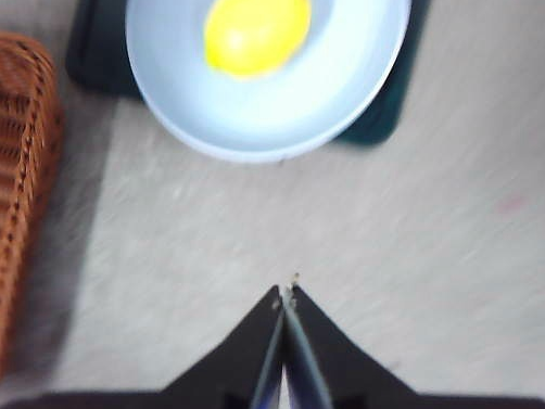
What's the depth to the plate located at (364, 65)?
334 mm.

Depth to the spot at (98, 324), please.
390 mm.

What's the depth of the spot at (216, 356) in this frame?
91 mm.

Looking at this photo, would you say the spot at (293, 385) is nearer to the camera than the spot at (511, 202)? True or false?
True.

